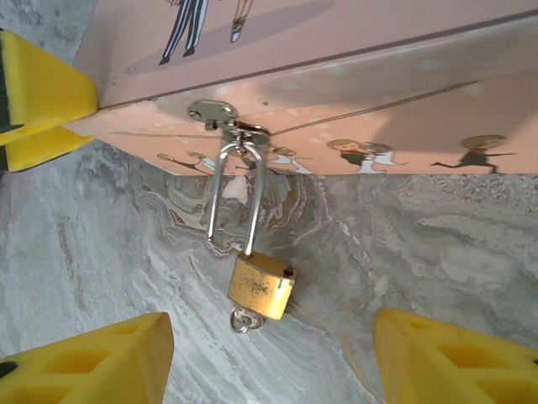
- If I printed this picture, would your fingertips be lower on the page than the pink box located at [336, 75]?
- Yes.
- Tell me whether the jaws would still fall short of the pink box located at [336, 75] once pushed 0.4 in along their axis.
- Yes
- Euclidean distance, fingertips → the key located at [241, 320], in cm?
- About 8.5 cm.
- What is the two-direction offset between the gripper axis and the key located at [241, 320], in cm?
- The in-plane displacement from the gripper axis to the key located at [241, 320] amounts to 1.6 cm to the left and 5.8 cm down.
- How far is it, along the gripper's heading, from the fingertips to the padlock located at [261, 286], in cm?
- Roughly 4.9 cm ahead of the tips.
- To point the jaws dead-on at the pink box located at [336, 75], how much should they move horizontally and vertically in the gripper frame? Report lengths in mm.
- It's 17 mm to the right and 65 mm up in the gripper's frame.
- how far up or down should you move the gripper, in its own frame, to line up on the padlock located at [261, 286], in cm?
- For the arm to point straight at the padlock located at [261, 286], its up/down shift in the end effector's frame is 2.6 cm down.
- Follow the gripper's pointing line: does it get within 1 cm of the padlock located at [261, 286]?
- No
